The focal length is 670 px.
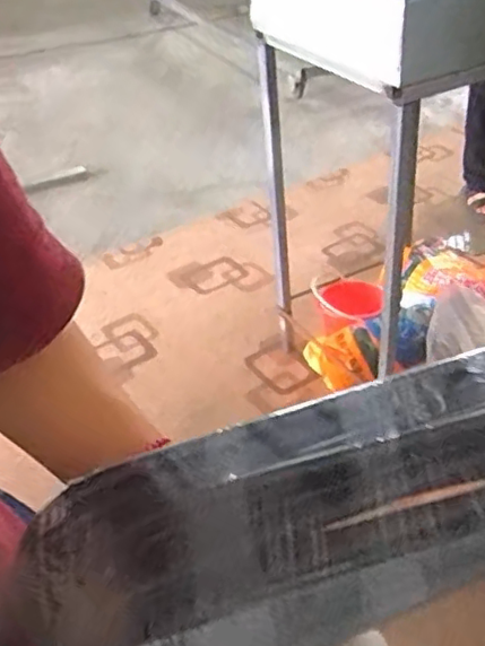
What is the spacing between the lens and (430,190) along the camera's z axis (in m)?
2.288

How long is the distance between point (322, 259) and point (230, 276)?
31.2 centimetres

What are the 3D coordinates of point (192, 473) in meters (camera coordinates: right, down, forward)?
(-0.019, 0.062, 0.278)

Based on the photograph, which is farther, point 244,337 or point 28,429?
point 244,337

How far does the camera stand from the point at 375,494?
10.38 inches

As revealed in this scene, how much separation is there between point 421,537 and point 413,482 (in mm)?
24

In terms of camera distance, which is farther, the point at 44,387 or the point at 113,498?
the point at 44,387

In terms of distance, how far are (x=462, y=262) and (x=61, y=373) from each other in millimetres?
1385

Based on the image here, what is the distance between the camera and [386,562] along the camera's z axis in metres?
0.242

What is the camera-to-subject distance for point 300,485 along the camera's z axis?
26.9 cm

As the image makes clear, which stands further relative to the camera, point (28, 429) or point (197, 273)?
point (197, 273)

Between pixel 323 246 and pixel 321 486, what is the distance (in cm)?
190.2

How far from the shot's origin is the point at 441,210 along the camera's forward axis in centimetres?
225.2

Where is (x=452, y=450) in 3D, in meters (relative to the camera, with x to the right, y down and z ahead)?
(0.089, 0.054, 0.272)

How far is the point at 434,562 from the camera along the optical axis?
244mm

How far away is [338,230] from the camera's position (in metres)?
2.145

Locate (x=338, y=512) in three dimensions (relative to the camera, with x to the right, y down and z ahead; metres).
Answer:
(0.039, 0.075, 0.260)

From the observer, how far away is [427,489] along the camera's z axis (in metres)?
0.261

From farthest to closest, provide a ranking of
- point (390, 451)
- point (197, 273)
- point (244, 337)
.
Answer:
point (197, 273) > point (244, 337) > point (390, 451)

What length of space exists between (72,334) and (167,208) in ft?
6.225

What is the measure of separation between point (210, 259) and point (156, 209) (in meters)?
0.286

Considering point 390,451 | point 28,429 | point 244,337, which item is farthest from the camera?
point 244,337

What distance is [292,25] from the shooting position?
3.626 ft
